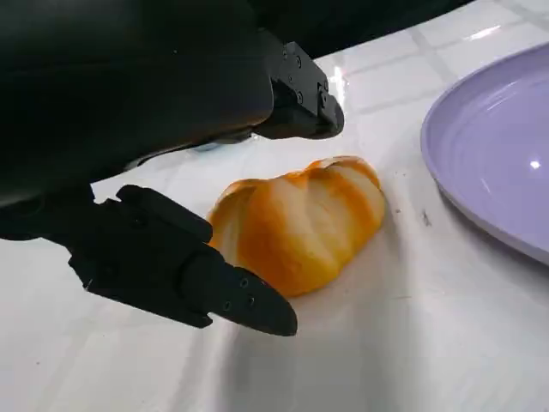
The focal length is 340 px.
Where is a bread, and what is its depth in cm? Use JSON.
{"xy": [296, 227], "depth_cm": 15.7}
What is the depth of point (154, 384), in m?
0.171
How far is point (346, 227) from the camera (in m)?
0.170
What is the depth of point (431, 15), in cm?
55.0
